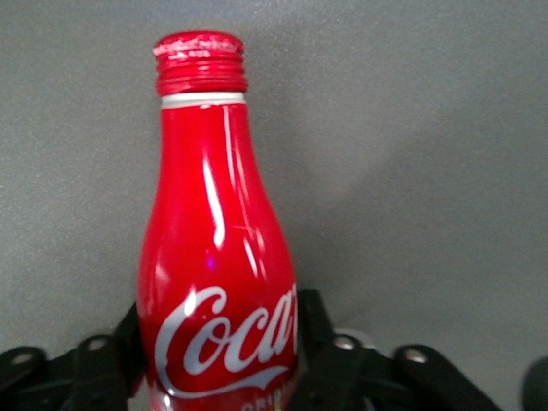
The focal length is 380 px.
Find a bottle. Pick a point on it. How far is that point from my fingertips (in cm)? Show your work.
Where the fingertips would meet: at (226, 306), depth ≈ 15.5 cm
Bottle: at (218, 296), depth ≈ 10.7 cm
Forward = object depth − fingertip depth = 10.7 − 15.5 = -4.8 cm
Right of the fingertips ≈ 0.1 cm
Down from the fingertips ≈ -1.9 cm
Distance = √(forward² + right² + down²) = √((-4.8)² + 0.1² + (-1.9)²) = 5.2 cm
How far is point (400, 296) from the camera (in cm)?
15.8
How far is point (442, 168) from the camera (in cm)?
15.3
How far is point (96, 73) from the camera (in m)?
0.14
